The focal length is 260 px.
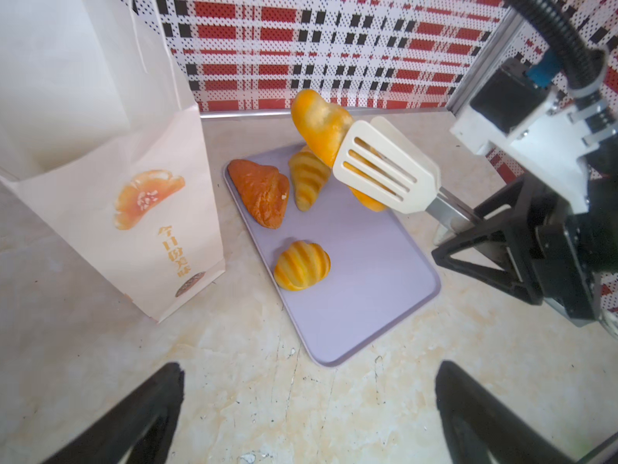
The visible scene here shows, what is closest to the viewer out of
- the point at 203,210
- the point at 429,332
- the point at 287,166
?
the point at 203,210

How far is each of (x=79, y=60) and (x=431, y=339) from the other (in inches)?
22.23

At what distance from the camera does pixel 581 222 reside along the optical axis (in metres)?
0.157

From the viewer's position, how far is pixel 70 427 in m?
0.289

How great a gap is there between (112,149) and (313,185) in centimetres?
34.1

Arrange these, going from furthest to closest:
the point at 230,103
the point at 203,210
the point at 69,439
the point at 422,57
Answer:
1. the point at 422,57
2. the point at 230,103
3. the point at 69,439
4. the point at 203,210

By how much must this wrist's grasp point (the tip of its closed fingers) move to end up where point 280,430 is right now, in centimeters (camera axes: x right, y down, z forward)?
(-3.4, 17.8, 22.9)

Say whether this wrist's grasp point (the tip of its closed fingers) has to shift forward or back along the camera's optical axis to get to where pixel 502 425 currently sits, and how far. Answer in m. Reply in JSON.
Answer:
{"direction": "back", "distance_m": 0.030}

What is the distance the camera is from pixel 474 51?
2.208 feet

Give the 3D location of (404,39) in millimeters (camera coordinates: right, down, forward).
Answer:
(222, -419, 604)

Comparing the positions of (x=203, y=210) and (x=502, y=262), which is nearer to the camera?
(x=502, y=262)

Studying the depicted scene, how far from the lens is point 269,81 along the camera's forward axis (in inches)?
23.43

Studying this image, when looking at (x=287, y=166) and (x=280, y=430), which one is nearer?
(x=280, y=430)

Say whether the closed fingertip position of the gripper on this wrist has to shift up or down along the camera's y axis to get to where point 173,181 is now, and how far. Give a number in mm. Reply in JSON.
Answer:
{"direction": "up", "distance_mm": 88}

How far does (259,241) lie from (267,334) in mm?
139

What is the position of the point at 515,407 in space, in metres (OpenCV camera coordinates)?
(0.307, 0.244, 0.391)

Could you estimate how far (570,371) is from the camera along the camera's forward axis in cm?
43.5

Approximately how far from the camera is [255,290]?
400 millimetres

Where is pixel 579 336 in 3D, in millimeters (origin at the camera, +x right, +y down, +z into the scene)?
(488, 177, 471)

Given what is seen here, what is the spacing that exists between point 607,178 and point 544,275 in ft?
0.224

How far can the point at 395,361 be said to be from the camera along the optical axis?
1.277 feet

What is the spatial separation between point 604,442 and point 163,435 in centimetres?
62.1

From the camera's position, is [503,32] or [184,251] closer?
[184,251]

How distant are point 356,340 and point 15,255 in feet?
1.605

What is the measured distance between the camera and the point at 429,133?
0.685 metres

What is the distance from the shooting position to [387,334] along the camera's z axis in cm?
40.6

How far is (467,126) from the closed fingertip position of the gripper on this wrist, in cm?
17.9
